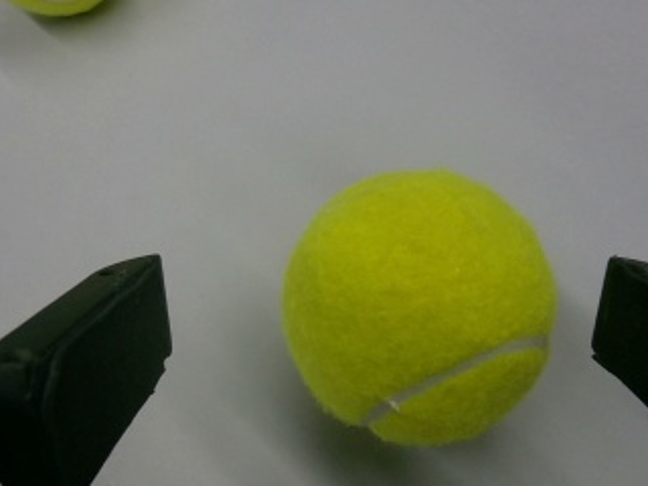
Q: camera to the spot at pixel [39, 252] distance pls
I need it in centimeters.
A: 16
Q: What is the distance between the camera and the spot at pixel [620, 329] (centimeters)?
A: 8
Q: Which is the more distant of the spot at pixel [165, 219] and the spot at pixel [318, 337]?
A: spot at pixel [165, 219]
